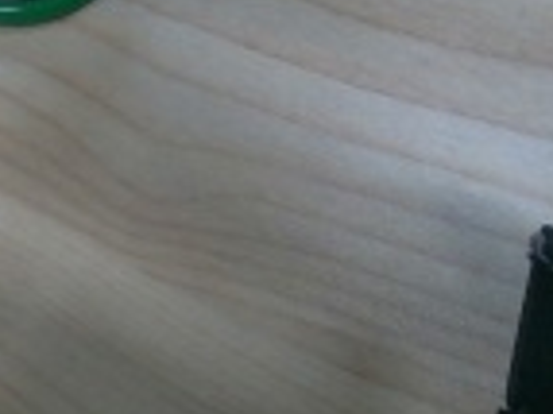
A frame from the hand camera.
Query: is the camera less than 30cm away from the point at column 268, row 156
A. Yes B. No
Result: A.
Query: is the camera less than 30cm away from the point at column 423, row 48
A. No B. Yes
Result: B.
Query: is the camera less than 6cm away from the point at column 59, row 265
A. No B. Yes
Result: A.
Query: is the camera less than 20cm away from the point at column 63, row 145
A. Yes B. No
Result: A.
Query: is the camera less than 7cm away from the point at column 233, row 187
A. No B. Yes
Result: A.
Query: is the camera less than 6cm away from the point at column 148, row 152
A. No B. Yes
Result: A.
